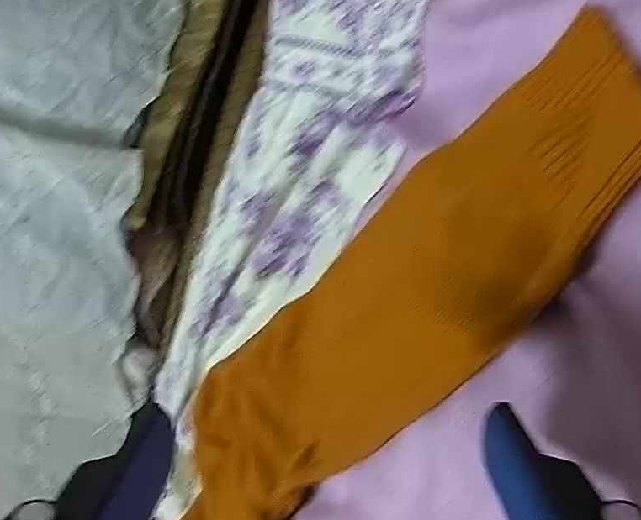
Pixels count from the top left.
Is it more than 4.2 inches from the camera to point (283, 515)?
Yes
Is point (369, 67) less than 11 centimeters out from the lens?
No
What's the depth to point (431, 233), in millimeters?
170 millimeters
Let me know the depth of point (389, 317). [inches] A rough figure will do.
7 inches
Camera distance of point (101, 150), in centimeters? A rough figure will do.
56 centimeters
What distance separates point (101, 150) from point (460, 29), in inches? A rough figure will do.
19 inches
